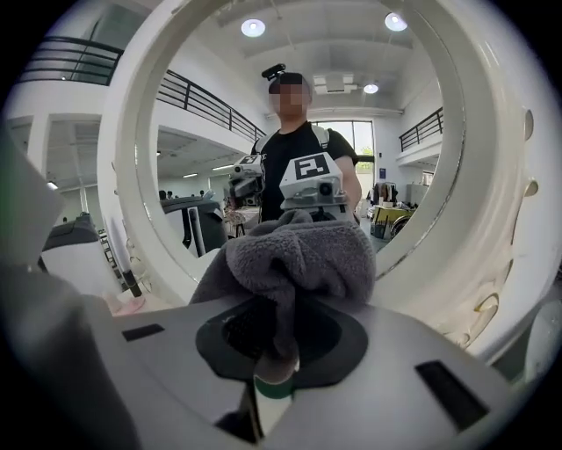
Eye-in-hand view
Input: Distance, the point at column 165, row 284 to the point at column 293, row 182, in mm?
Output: approx. 237 mm
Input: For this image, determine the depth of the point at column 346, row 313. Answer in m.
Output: approx. 0.064 m
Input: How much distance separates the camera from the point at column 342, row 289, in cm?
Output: approx. 8.7 cm
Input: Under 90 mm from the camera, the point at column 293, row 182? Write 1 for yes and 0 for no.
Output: 0
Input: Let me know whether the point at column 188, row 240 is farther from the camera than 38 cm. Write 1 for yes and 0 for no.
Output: 1
